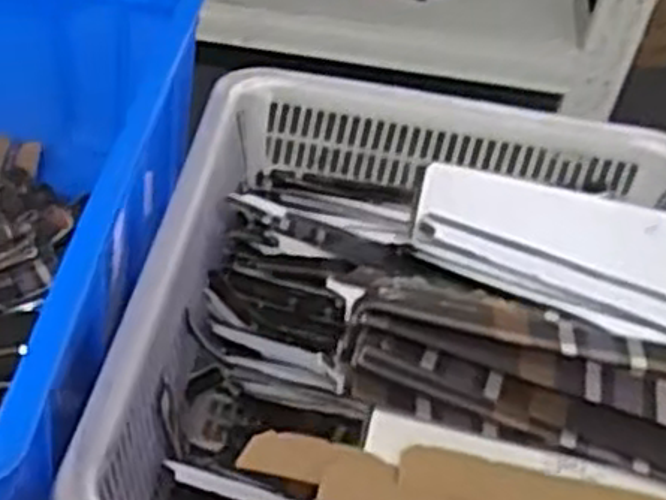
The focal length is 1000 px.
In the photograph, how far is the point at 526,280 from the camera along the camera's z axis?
47.5 cm

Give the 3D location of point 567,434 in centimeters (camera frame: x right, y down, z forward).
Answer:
(8.7, 7.1, 40.9)

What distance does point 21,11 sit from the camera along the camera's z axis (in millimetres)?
820

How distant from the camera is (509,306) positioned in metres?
0.454

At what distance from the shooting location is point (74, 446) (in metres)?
0.512

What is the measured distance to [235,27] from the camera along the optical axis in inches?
68.23

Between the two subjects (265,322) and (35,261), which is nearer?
(35,261)

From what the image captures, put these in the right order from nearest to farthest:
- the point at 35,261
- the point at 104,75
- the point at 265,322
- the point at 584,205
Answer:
the point at 584,205, the point at 35,261, the point at 265,322, the point at 104,75

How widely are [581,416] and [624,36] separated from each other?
1.438m

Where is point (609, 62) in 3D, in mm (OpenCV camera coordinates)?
(439, -308, 1781)

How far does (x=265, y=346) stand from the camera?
2.334 ft

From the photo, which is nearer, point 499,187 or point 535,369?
point 535,369

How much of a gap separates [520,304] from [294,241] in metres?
0.292

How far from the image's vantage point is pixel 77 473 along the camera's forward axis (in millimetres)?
498

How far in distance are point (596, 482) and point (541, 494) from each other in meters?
0.023

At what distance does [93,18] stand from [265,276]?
0.281 meters

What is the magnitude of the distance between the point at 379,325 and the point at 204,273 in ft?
1.028

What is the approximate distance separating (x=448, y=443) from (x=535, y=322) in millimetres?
69

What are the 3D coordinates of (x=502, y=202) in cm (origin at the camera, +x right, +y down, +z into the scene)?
(8.4, -2.4, 54.5)

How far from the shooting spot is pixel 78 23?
83.1cm

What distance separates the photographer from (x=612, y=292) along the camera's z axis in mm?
471

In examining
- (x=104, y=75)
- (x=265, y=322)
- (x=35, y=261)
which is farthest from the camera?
(x=104, y=75)
